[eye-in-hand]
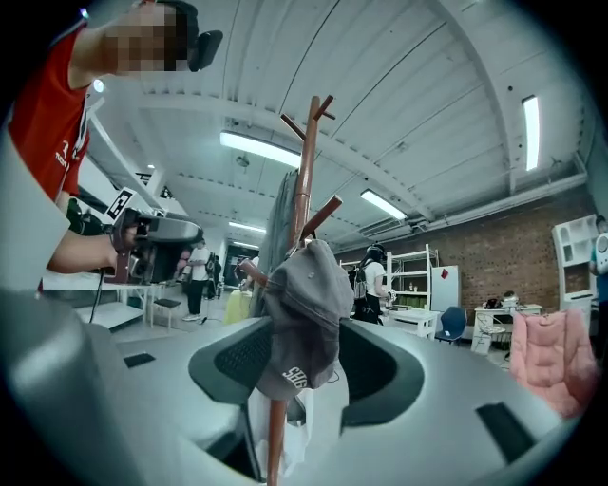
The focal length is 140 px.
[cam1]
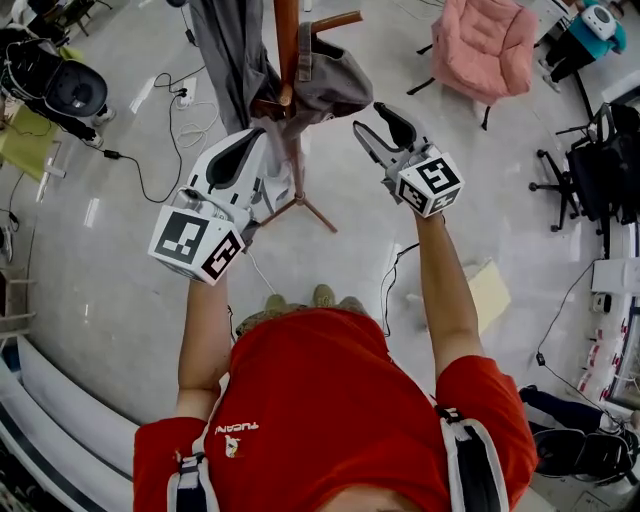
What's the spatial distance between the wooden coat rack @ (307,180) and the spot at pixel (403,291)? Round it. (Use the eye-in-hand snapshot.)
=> approx. 13 feet
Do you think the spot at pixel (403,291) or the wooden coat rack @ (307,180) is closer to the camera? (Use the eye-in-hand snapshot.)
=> the wooden coat rack @ (307,180)
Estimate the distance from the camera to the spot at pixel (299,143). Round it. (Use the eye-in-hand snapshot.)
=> approx. 6 feet
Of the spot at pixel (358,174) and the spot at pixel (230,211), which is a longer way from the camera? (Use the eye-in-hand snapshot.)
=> the spot at pixel (230,211)
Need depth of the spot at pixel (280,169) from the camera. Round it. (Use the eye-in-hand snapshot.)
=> approx. 8 feet
